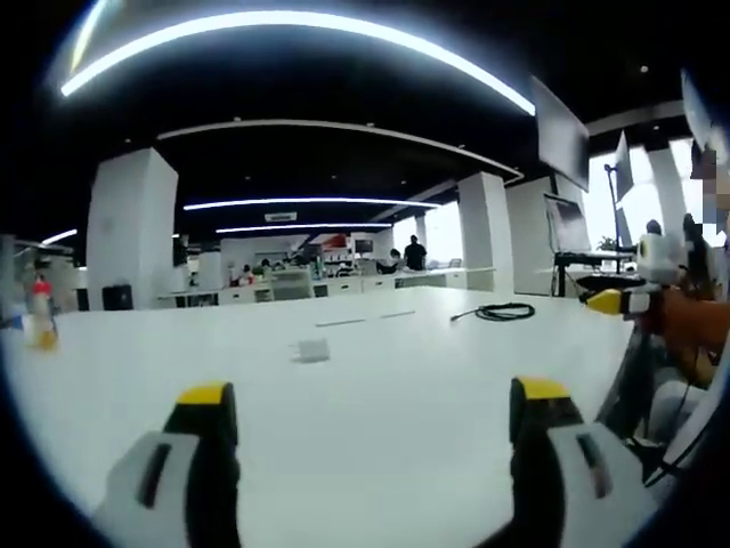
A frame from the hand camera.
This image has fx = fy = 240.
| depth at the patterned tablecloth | Can't see any patterned tablecloth. |
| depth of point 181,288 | 214cm. |
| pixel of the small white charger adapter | 311,349 |
